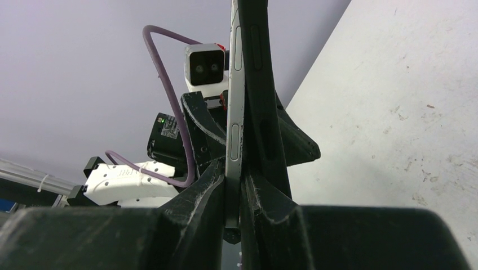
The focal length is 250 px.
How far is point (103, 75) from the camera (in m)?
0.654
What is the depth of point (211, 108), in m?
0.274
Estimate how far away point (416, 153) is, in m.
0.349
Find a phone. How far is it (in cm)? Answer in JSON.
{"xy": [236, 90], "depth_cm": 11.2}
